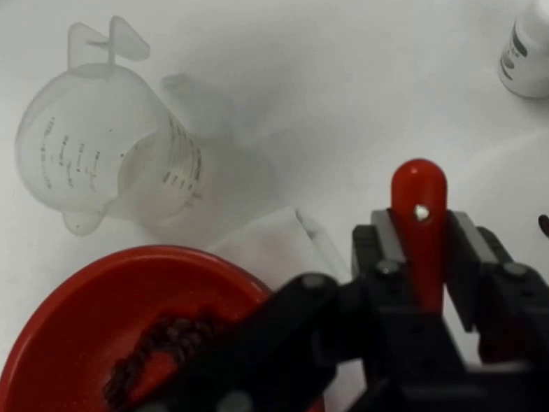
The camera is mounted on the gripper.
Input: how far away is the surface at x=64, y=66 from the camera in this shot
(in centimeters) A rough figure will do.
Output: 40 cm
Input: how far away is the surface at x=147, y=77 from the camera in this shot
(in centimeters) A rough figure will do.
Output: 38 cm
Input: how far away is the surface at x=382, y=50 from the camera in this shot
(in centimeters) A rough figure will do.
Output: 33 cm
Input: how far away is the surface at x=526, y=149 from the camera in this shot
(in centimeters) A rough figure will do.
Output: 30 cm
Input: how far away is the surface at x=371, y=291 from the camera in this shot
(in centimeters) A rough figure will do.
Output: 12 cm
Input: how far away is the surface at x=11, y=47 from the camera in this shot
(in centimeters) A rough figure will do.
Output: 41 cm
